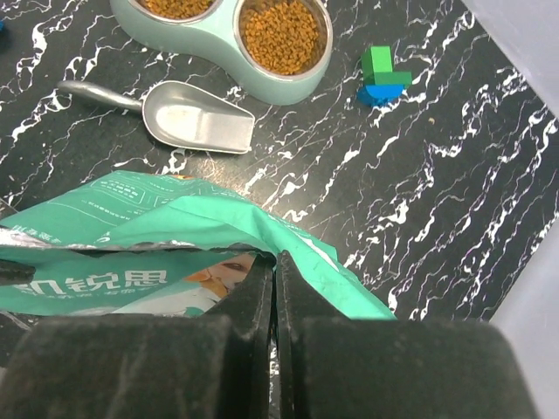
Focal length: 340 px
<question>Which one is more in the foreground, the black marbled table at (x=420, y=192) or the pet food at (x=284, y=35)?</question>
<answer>The nearer one is the pet food.</answer>
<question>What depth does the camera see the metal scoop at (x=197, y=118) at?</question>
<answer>Maybe 45.4 cm.</answer>
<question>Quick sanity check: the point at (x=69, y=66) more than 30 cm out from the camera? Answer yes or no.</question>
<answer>yes</answer>
